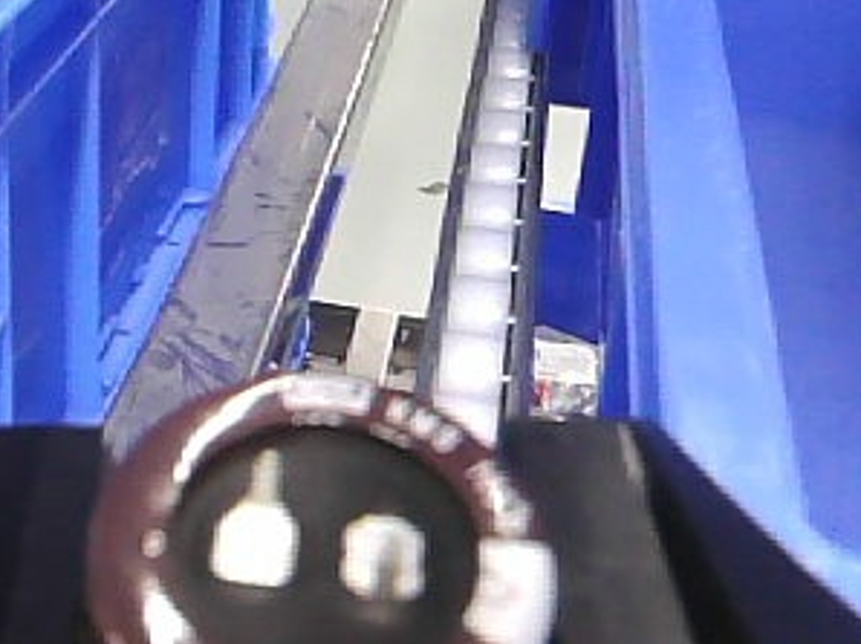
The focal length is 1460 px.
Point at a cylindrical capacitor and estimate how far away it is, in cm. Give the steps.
Location: (322, 576)
Edge pixels: (93, 625), (550, 625)
Apparent size = 550 - 93 = 457 px
Physical size: about 2.6 cm
Distance from the camera = focal length * physical size / apparent size = 1460 * 2.6 / 457 = 8.3 cm
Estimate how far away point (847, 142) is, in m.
0.592
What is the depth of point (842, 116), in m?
0.597
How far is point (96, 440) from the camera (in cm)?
10.7
